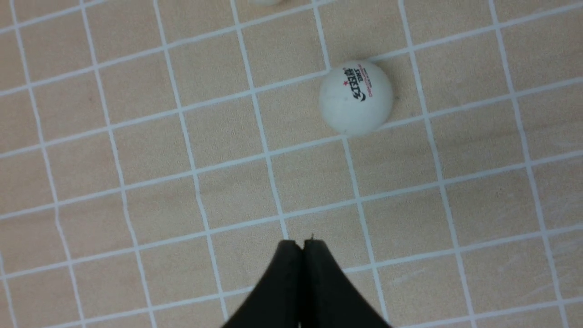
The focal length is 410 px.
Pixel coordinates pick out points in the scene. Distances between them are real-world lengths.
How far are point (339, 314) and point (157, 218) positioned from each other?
8.03 inches

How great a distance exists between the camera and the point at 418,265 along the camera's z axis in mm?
239

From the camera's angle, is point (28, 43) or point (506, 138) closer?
point (506, 138)

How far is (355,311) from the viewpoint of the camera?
0.08m

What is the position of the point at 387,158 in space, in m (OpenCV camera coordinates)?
(0.055, -0.006, 0.240)

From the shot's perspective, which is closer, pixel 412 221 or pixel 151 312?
pixel 412 221

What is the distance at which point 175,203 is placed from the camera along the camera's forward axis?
25.7 centimetres

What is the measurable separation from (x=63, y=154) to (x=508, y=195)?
27.1 centimetres

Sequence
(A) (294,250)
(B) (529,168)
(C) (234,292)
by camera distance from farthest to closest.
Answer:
(C) (234,292), (B) (529,168), (A) (294,250)

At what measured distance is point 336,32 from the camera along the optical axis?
24.2cm

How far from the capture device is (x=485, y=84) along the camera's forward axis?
0.762 feet

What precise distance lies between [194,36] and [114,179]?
0.10m

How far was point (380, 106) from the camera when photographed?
20.7cm

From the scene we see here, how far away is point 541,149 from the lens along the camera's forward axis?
22.9 centimetres

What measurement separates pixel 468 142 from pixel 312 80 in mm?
96

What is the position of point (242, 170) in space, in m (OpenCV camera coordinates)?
(-0.031, 0.001, 0.251)

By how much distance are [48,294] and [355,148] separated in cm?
21.9

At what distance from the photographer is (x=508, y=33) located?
0.755 ft

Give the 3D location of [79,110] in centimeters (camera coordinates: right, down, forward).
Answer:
(-13.6, -3.8, 26.3)

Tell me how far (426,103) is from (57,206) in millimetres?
239

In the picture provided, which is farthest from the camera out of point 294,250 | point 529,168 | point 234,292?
point 234,292

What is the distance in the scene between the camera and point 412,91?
0.778 ft

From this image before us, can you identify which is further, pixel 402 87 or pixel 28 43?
pixel 28 43
